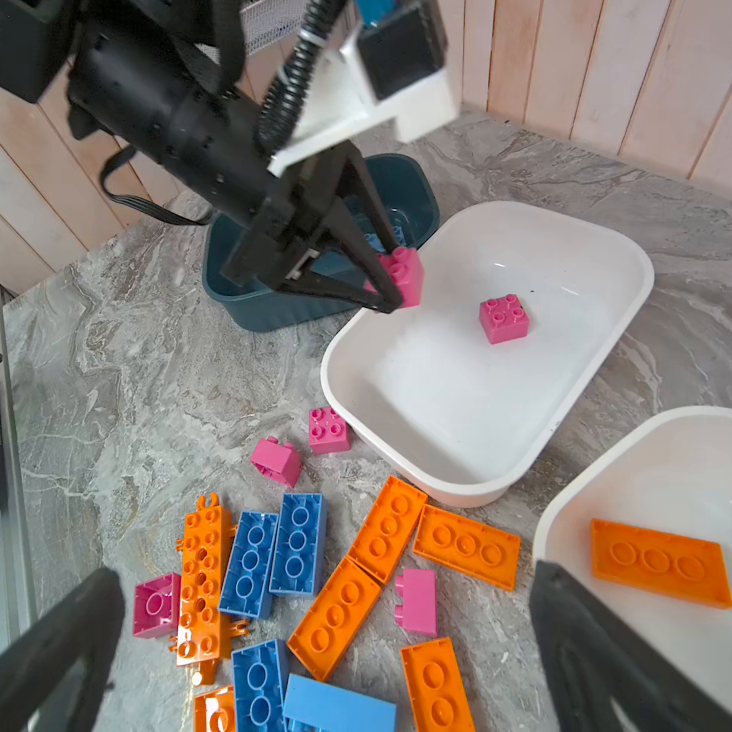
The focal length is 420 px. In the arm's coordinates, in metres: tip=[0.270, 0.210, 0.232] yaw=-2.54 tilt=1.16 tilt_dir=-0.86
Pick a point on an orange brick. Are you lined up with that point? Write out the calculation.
Orange brick: at (340, 608)
Going straight down, the gripper lands at: (404, 661)
Offset right in the image ≈ -0.038 m
Offset up in the image ≈ 0.027 m
Image right, in the arm's axes = (cos(yaw), sin(yaw)) = (cos(-2.54), sin(-2.54)) = (-0.824, -0.566)
Image up, in the arm's axes = (-sin(yaw), cos(yaw)) = (0.566, -0.824)
Move = offset right × image right + offset up × image up = -0.038 × (-0.824, -0.566) + 0.027 × (0.566, -0.824) = (0.047, -0.001) m
New position = tip + move = (0.270, 0.210) + (0.047, -0.001) = (0.317, 0.209) m
Distance to move = √(0.047² + (-0.001)²) = 0.047 m
Lined up (within 0.02 m)? 0.047 ≥ 0.02, so no
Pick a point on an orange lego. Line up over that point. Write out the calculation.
Orange lego: at (668, 564)
Going straight down, the gripper lands at: (404, 661)
Offset right in the image ≈ 0.158 m
Offset up in the image ≈ 0.038 m
Image right, in the arm's axes = (cos(yaw), sin(yaw)) = (cos(-2.54), sin(-2.54)) = (-0.824, -0.566)
Image up, in the arm's axes = (-sin(yaw), cos(yaw)) = (0.566, -0.824)
Move = offset right × image right + offset up × image up = 0.158 × (-0.824, -0.566) + 0.038 × (0.566, -0.824) = (-0.109, -0.121) m
New position = tip + move = (0.270, 0.210) + (-0.109, -0.121) = (0.161, 0.089) m
Distance to move = √((-0.109)² + (-0.121)²) = 0.163 m
Already lined up (within 0.02 m)? 0.163 ≥ 0.02, so no
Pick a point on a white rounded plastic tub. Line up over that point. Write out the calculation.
White rounded plastic tub: at (452, 403)
Going straight down, the gripper lands at: (404, 661)
Offset right in the image ≈ 0.061 m
Offset up in the image ≈ 0.164 m
Image right, in the arm's axes = (cos(yaw), sin(yaw)) = (cos(-2.54), sin(-2.54)) = (-0.824, -0.566)
Image up, in the arm's axes = (-sin(yaw), cos(yaw)) = (0.566, -0.824)
Move = offset right × image right + offset up × image up = 0.061 × (-0.824, -0.566) + 0.164 × (0.566, -0.824) = (0.043, -0.170) m
New position = tip + move = (0.270, 0.210) + (0.043, -0.170) = (0.313, 0.040) m
Distance to move = √(0.043² + (-0.170)²) = 0.175 m
Already lined up (within 0.02 m)? 0.175 ≥ 0.02, so no
